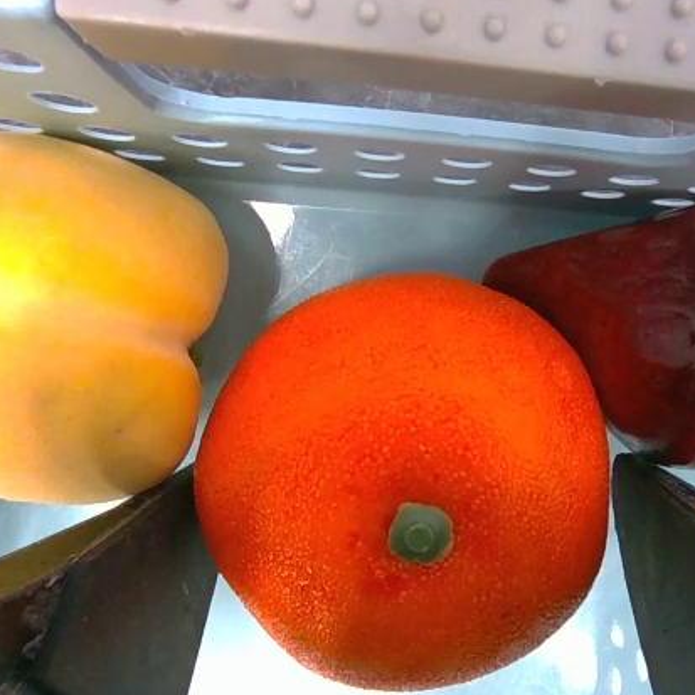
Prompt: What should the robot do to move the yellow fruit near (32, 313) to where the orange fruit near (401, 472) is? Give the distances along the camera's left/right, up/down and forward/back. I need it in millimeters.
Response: right: 51 mm / down: 23 mm / forward: 7 mm

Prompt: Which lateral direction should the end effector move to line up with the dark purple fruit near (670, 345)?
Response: right

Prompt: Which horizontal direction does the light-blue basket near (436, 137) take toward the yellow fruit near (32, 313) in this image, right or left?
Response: left

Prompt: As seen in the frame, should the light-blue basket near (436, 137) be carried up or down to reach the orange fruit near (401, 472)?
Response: down

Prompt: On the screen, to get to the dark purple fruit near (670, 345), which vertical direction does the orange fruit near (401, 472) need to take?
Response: up

